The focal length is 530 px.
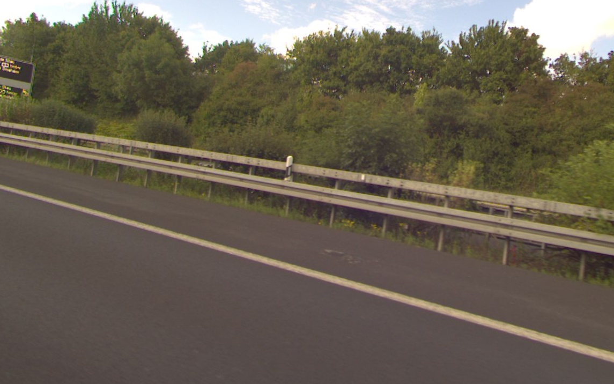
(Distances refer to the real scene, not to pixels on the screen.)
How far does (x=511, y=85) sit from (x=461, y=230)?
2843 cm

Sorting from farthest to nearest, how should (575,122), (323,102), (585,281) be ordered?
(323,102), (575,122), (585,281)

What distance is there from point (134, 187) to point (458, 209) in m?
8.42

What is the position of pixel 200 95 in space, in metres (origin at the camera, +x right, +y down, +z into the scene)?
(-9.90, -8.85, 51.53)

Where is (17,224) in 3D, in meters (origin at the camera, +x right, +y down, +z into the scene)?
(-3.90, 0.41, 7.88)

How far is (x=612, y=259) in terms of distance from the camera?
9.05m

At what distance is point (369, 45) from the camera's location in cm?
4512

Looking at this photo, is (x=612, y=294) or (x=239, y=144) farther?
(x=239, y=144)

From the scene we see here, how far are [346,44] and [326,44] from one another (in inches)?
72.9

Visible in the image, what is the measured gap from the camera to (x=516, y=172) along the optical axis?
96.7 ft

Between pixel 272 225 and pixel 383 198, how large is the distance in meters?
3.03

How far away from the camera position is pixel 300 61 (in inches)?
1875

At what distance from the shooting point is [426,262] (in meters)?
8.17

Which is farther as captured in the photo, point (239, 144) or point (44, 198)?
point (239, 144)

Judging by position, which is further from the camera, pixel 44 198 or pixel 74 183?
pixel 74 183

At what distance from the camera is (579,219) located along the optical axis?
9.13 meters

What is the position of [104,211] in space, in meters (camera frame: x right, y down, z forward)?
(-3.50, 0.31, 9.92)

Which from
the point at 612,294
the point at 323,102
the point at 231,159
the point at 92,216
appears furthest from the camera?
the point at 323,102

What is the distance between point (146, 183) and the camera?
52.6 ft

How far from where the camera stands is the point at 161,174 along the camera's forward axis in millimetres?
17930

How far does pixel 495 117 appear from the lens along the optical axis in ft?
106

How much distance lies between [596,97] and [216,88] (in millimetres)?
33383

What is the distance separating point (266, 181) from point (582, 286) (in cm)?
746
